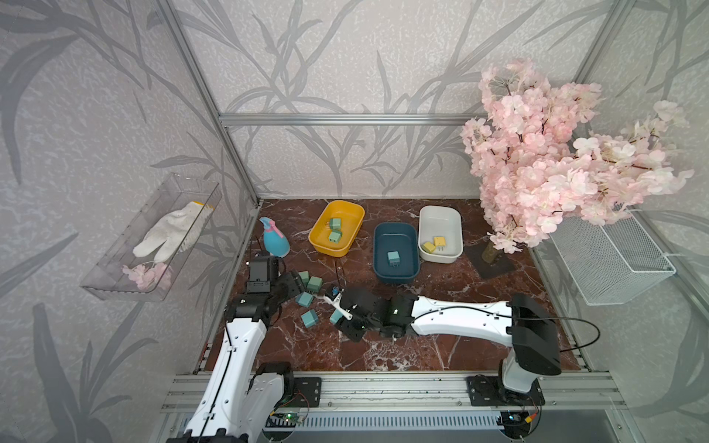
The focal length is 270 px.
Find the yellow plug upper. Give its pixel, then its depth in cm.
(440, 242), 105.1 cm
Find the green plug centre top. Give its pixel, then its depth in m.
(334, 236), 1.064 m
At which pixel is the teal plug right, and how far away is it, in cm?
(393, 258), 99.9 cm
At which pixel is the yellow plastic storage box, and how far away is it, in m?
(333, 233), 1.080 m
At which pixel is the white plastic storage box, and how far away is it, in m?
(434, 222), 1.095 m
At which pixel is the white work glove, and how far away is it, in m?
(177, 231), 0.694 m
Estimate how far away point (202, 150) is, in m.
0.908
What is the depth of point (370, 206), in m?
1.208
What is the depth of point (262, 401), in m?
0.549
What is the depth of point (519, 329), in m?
0.434
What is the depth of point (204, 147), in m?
0.918
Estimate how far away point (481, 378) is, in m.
0.751
